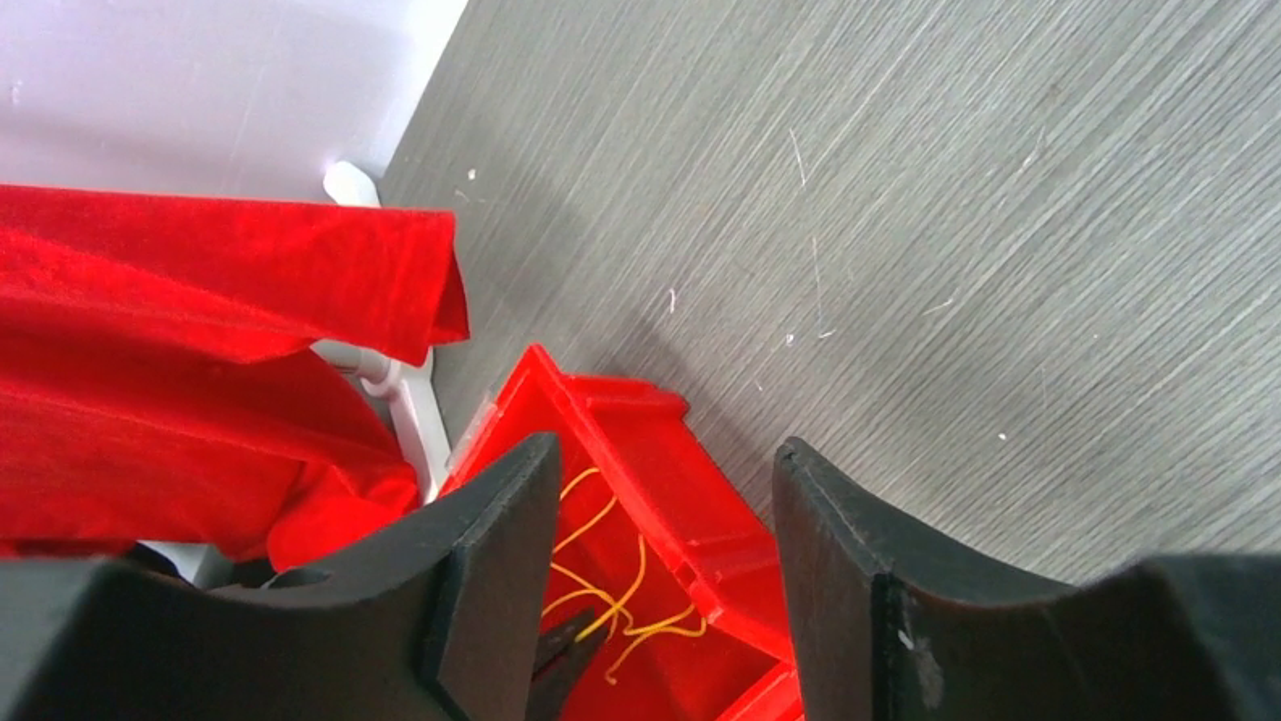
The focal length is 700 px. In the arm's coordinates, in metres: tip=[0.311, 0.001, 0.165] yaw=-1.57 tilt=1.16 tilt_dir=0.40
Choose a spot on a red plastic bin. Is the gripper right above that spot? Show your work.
Red plastic bin: at (706, 691)
Where the gripper would land: (937, 455)
Error right in the image: about -0.110 m
Error up in the image: about -0.106 m
Image right, in the arm's axes = (cos(yaw), sin(yaw)) = (cos(-1.57), sin(-1.57)) = (0.001, -1.000)
Image up, in the arm's axes = (-sin(yaw), cos(yaw)) = (1.000, 0.001)
Move = error right * image right + error up * image up = -0.110 * (0.001, -1.000) + (-0.106) * (1.000, 0.001) = (-0.106, 0.110) m
New position = tip + move = (0.311, 0.001) + (-0.106, 0.110) = (0.205, 0.111) m
Length of the move = sqrt((-0.106)^2 + 0.110^2) = 0.153 m
Lined up (within 0.02 m)? 0.153 >= 0.02, so no
